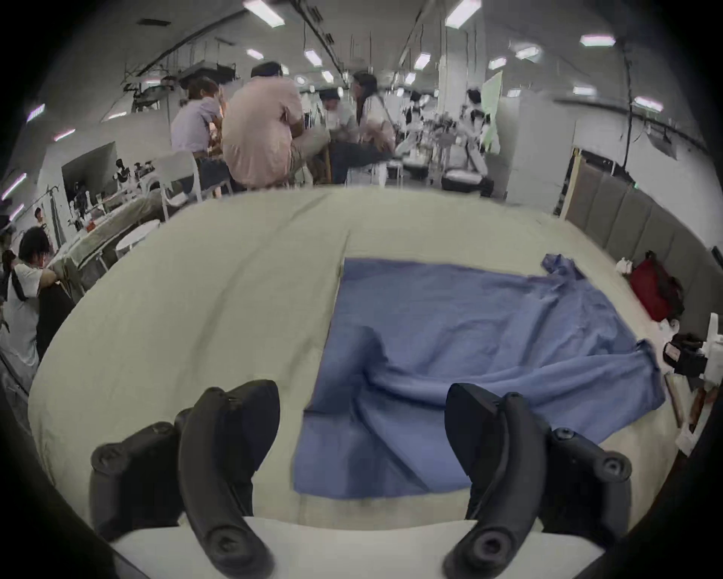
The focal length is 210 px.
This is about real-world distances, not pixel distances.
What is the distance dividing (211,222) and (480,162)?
3.055 m

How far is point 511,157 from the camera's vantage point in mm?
2078

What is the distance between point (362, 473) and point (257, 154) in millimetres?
1285

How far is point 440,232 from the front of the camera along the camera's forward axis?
1.583 feet

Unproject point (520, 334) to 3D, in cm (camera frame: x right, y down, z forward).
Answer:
(21.6, 6.0, 23.7)

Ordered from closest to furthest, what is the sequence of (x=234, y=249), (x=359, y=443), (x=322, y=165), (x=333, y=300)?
(x=359, y=443), (x=333, y=300), (x=234, y=249), (x=322, y=165)

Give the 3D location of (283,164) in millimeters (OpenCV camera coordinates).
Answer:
(-436, -692, 1007)

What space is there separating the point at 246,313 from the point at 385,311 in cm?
19.3

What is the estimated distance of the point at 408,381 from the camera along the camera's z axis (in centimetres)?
19.6

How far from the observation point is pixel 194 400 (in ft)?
0.548

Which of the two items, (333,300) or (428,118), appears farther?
(428,118)

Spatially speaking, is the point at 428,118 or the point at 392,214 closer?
the point at 392,214

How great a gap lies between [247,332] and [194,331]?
9.1 cm

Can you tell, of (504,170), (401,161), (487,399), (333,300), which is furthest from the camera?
(401,161)

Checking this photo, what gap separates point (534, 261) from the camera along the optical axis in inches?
16.13

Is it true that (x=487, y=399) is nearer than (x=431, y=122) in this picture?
Yes

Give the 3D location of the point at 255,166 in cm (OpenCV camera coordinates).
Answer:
(-57.3, -66.2, 93.9)

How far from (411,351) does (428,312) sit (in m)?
0.070

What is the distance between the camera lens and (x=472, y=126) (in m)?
1.894

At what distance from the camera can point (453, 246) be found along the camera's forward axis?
1.416 feet

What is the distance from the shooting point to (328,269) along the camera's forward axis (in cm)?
35.4

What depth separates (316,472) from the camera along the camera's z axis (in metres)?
0.133

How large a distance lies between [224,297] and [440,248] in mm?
411
